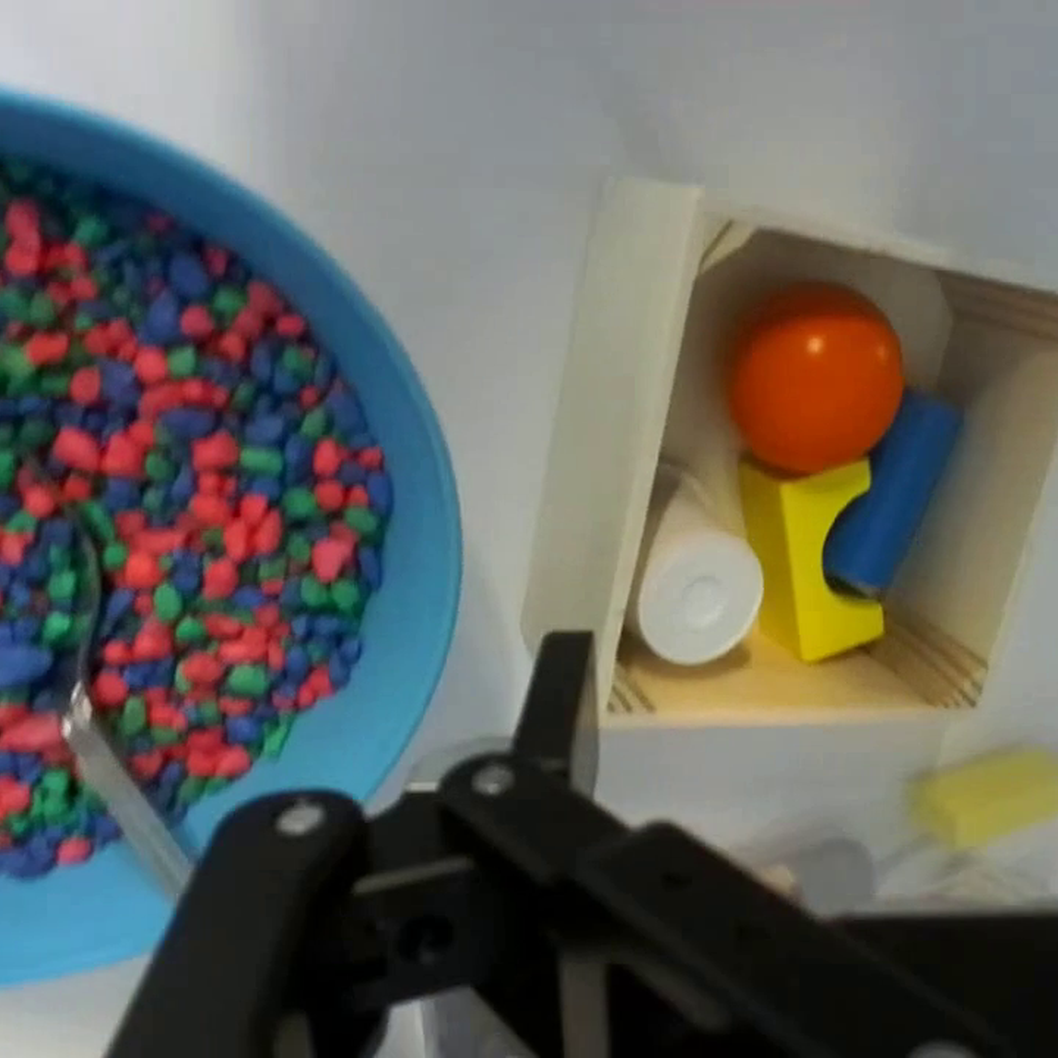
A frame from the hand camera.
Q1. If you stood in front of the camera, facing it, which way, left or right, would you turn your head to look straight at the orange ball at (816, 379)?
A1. left

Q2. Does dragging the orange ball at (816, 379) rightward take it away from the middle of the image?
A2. yes

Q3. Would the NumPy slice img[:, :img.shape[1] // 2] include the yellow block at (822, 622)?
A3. no

